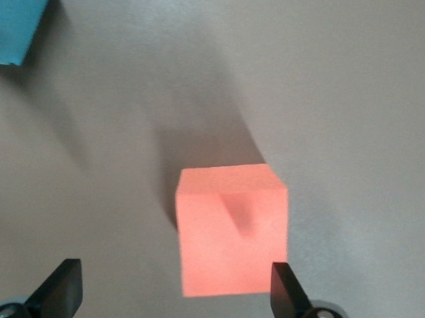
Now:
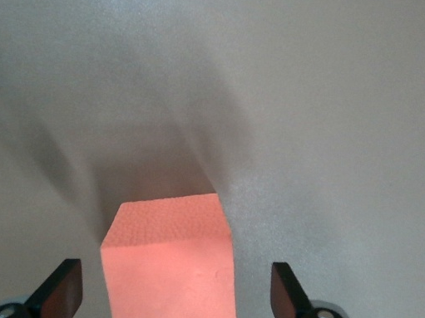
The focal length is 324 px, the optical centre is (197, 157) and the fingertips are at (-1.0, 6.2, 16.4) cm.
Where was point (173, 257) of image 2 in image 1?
[236, 206]
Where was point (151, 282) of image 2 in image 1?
[216, 227]
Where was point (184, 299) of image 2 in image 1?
[243, 244]
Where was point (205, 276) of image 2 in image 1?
[263, 225]
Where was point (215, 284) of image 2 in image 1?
[271, 232]
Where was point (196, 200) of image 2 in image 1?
[249, 168]
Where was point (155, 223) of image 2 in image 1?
[218, 181]
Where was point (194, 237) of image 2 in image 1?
[254, 190]
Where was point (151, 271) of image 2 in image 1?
[217, 217]
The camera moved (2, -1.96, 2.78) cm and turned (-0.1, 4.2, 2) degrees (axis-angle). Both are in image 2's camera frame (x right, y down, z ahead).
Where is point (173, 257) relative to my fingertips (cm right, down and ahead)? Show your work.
Same point in image 1: (236, 206)
Lens distortion: small
With the camera's turn undone = (236, 206) rotated by (0.1, -4.2, -2) degrees = (214, 204)
Parallax in y = 204 - 257 = -53 px
Pixels from centre = 204 - 157 = 47 px
Depth = (focal length * move down - pixels from centre * move ahead) / parallax = (324 * (-1.96) - 47 * 2.78) / (-53) = (-635.04 - 130.66) / (-53) = -765.7 / (-53) = 14.4 cm
Right of the camera = (x - centre x) * depth / focal length = (173 - 197) * 14.4 / 324 = -1.1 cm
Down from the camera = (y - centre y) * depth / focal length = (257 - 157) * 14.4 / 324 = 4.4 cm
From the fingertips = (right, down, depth) - fingertips = (-1.1, 4.4, 14.4) - (-1.0, 6.2, 16.4) = (-0.1, -1.8, -2.0) cm
If I closed now, would that point be between the fingertips? no
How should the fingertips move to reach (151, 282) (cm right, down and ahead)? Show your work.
Same point in image 1: (216, 227)
Lens distortion: small
With the camera's turn undone = (216, 227) rotated by (0.1, -4.2, -2) degrees = (195, 226)
Parallax in y = 226 - 282 = -56 px
Pixels from centre = 226 - 157 = 69 px
Depth = (focal length * move down - pixels from centre * move ahead) / parallax = (324 * (-1.96) - 69 * 2.78) / (-56) = (-635.04 - 191.82) / (-56) = -826.86 / (-56) = 14.8 cm
Right of the camera = (x - centre x) * depth / focal length = (151 - 197) * 14.8 / 324 = -2.1 cm
Down from the camera = (y - centre y) * depth / focal length = (282 - 157) * 14.8 / 324 = 5.7 cm
From the fingertips = (right, down, depth) - fingertips = (-2.1, 5.7, 14.8) - (-1.0, 6.2, 16.4) = (-1.1, -0.5, -1.6) cm
If I closed now, would that point be between the fingertips? yes
